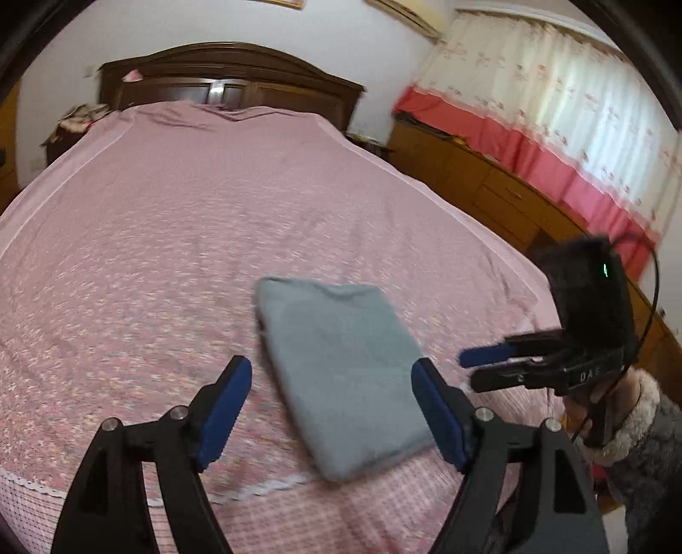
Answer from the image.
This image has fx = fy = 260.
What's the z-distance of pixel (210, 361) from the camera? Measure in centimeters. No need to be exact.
Looks like 23 cm.
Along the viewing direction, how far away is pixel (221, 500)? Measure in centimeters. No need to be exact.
It's about 14 cm away.
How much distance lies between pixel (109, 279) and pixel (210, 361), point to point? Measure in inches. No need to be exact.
Approximately 7 in.
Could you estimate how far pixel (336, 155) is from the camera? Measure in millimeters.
Roughly 994 mm.
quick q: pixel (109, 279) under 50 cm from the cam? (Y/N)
Y
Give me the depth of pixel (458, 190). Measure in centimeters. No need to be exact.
Estimated at 203 cm.
